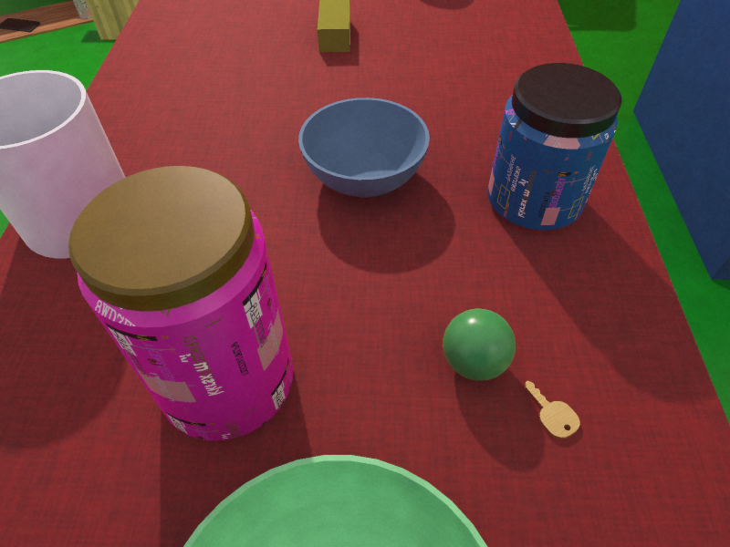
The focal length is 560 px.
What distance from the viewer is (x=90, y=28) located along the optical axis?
2.075 metres

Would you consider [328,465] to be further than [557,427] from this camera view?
No

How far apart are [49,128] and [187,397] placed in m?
0.284

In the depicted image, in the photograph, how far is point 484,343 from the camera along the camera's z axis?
0.333 meters

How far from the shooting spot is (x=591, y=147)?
37.8cm

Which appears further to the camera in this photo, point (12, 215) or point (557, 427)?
point (12, 215)

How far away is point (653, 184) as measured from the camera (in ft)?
4.960

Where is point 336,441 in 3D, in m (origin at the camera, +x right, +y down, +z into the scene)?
(-0.018, 0.103, 0.340)

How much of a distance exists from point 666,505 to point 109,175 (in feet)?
1.410

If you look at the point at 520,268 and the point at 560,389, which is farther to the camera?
the point at 520,268

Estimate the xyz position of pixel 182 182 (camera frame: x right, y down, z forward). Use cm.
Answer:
(-8.7, -4.3, 26.5)

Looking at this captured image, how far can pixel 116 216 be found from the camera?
25.1 centimetres

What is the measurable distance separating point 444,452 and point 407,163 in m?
0.251

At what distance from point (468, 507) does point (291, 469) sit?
10.7 centimetres

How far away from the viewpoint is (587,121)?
1.197ft

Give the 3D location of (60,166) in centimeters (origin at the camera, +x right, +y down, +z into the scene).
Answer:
(-20.7, -7.3, 37.8)

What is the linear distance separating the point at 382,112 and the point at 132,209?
0.292m

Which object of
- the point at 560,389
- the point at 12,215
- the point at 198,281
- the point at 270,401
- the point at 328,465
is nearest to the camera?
the point at 198,281

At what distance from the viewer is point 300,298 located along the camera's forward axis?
0.408m

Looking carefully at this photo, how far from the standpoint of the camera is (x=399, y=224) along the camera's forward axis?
45.3 cm

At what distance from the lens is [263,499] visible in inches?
11.21

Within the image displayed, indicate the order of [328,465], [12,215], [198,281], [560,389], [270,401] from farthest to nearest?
[12,215] > [560,389] > [270,401] > [328,465] > [198,281]

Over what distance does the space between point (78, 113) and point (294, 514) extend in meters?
0.294
